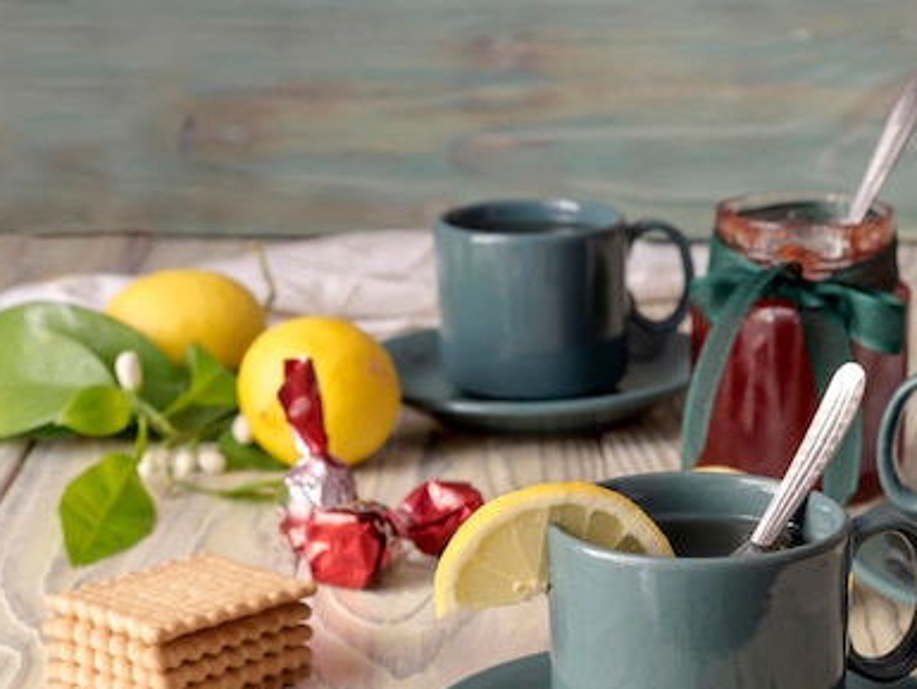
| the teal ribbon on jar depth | 104 centimetres |
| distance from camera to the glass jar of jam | 105 centimetres |
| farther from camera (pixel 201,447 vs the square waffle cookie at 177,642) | Pixel 201,447 |
